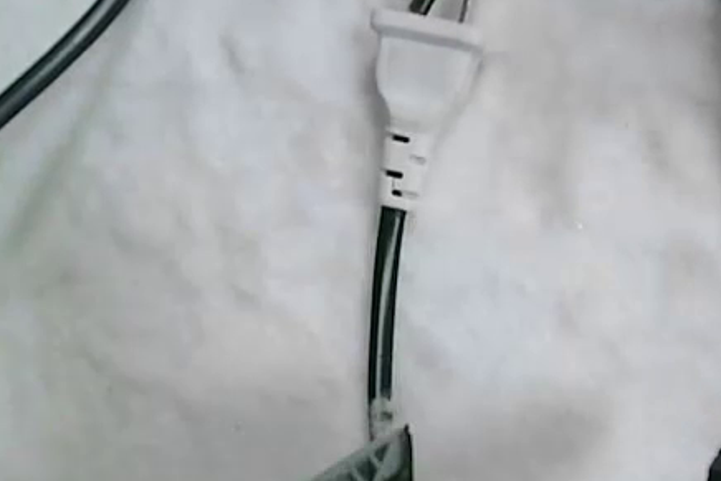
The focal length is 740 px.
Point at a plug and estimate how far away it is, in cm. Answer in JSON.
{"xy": [429, 60], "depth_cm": 14.5}
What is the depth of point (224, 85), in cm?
16.4
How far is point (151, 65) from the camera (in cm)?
16.7
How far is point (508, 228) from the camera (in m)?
0.153
